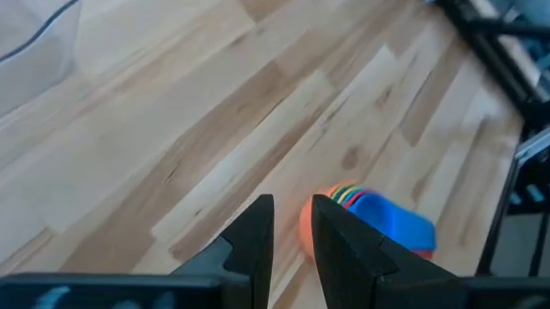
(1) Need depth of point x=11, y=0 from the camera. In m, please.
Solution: About 0.264 m
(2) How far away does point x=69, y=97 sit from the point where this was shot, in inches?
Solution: About 10.5 in
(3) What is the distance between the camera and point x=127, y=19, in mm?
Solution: About 309 mm
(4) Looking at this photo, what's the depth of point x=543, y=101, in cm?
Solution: About 62.4 cm
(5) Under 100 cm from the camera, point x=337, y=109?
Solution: Yes
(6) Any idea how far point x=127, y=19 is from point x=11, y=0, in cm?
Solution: About 9.0 cm
